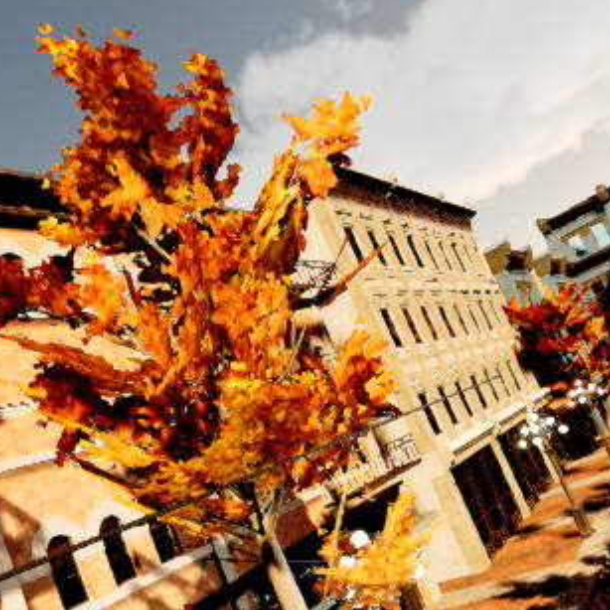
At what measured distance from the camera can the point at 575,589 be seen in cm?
1327

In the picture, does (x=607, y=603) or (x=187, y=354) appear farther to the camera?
(x=607, y=603)

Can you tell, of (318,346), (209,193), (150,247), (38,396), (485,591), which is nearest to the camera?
(38,396)

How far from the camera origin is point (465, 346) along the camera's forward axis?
24542 millimetres

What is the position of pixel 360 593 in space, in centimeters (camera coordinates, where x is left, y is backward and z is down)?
(-63, -677, 322)

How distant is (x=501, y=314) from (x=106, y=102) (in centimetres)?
2577

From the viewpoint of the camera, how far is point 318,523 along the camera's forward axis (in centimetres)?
1465

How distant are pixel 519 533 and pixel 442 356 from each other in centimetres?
654

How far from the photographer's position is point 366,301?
19.7 meters

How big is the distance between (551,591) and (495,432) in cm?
895

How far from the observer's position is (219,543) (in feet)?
39.1

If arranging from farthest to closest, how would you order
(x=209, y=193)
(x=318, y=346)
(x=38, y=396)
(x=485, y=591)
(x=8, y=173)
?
(x=318, y=346) > (x=485, y=591) > (x=8, y=173) > (x=209, y=193) > (x=38, y=396)

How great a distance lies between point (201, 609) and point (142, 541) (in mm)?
1660

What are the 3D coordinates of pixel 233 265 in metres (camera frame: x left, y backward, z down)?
(0.70, -6.52, -0.37)

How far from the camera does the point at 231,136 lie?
822 centimetres

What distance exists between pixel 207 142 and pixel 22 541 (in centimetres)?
639

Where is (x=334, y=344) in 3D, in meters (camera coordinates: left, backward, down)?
(-1.02, -20.42, 1.34)

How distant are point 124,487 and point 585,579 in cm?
1127

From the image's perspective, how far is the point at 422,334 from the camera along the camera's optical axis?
72.9ft

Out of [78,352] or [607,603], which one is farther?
[607,603]

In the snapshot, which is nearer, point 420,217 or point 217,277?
point 217,277

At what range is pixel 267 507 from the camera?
288 inches

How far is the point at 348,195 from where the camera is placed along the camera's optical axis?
72.8 feet
